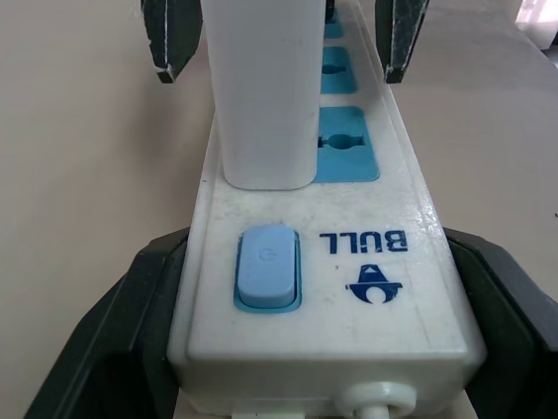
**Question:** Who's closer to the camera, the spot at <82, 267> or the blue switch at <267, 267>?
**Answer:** the blue switch at <267, 267>

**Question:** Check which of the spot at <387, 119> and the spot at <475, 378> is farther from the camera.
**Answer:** the spot at <387, 119>

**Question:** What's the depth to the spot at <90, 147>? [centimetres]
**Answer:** 15.5 cm

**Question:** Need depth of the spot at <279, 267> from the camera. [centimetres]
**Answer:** 7.5 cm

